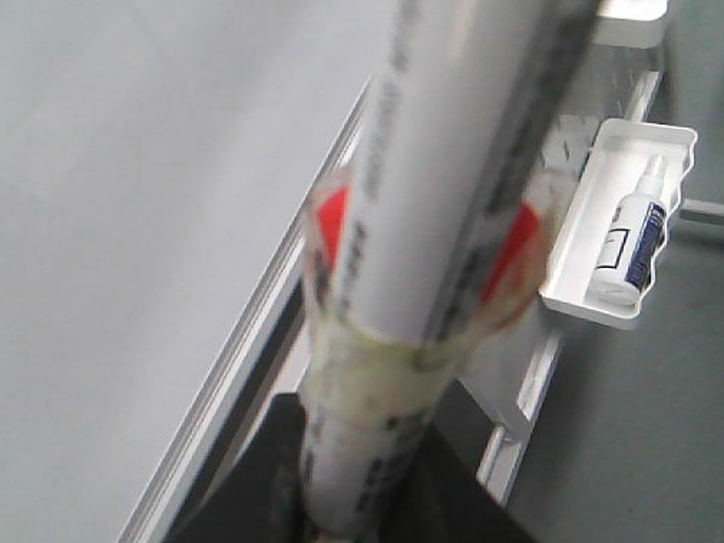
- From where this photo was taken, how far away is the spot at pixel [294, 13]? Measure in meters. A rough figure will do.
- Estimated at 0.28 m.
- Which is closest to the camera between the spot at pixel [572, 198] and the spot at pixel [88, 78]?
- the spot at pixel [88, 78]
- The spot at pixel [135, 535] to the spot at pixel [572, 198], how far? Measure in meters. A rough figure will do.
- Straight line: 0.50 m.
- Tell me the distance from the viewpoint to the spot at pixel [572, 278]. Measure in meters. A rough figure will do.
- It's 0.62 m away.
